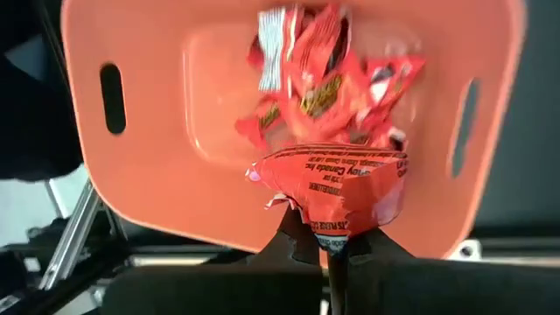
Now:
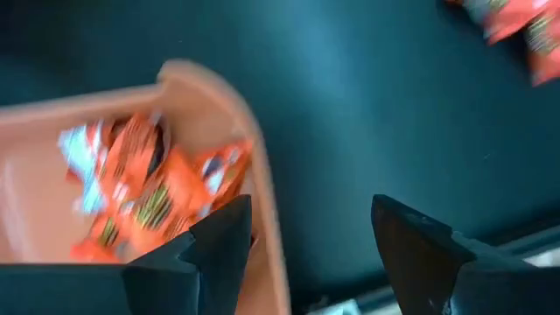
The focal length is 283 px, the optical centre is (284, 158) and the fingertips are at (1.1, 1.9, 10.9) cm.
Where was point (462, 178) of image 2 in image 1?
out of view
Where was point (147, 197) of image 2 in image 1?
[319, 88]
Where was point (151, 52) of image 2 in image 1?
out of view
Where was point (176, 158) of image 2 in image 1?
[351, 58]
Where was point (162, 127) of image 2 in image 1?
[348, 23]
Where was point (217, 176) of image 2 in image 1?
[383, 85]
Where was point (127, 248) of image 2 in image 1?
[275, 136]
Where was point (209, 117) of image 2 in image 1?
[386, 26]
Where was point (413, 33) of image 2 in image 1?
out of view
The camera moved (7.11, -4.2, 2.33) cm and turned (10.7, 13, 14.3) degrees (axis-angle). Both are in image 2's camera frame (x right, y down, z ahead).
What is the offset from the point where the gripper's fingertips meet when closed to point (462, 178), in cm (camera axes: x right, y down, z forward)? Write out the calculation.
Match in image 1: out of view, so can't triangulate
Estimated depth ≈ 24.8 cm
Right of the camera ≈ 15.8 cm
Down from the camera ≈ 1.8 cm
From the fingertips = (right, down, depth) - fingertips = (15.8, 1.8, 24.8) - (1.1, 1.9, 10.9) = (14.7, -0.1, 13.9) cm
Between the fingers? no
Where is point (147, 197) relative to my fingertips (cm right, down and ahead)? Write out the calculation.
Match in image 1: (319, 88)
Lens distortion: small
With the camera's turn undone = (319, 88) rotated by (-10.7, -13, -14.3) degrees = (243, 143)
Parallax in x = 243 - 147 = 96 px
Pixels from centre = 243 - 284 = -41 px
Depth = (focal length * move right - pixels from centre * move ahead) / parallax = (283 * 7.11 - (-41) * 2.33) / 96 = (2012.13 - (-95.53)) / 96 = 2107.66 / 96 = 22.0 cm
Right of the camera = (x - centre x) * depth / focal length = (147 - 284) * 22.0 / 283 = -10.7 cm
Down from the camera = (y - centre y) * depth / focal length = (197 - 158) * 22.0 / 283 = 3.0 cm
From the fingertips = (right, down, depth) - fingertips = (-10.7, 3.0, 22.0) - (1.1, 1.9, 10.9) = (-11.8, 1.1, 11.1) cm
Between the fingers? no
